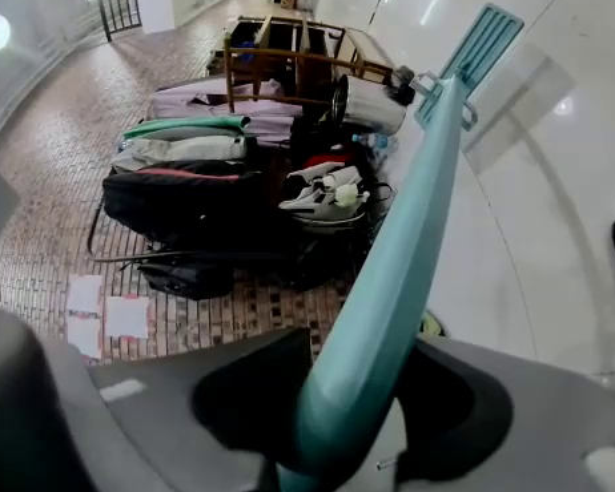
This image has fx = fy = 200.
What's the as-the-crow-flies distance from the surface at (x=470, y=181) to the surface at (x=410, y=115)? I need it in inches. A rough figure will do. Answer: It's about 17 inches.
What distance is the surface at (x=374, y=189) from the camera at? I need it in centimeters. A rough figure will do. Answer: 88 centimeters from the camera.
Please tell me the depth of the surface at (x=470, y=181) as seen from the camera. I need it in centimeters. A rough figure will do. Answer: I'd say 44 centimeters.
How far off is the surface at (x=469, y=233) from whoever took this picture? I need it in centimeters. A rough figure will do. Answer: It's roughly 46 centimeters from the lens.
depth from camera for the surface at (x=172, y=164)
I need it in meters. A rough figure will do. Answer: About 0.67 meters from the camera.
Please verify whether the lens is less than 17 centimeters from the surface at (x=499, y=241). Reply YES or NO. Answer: NO
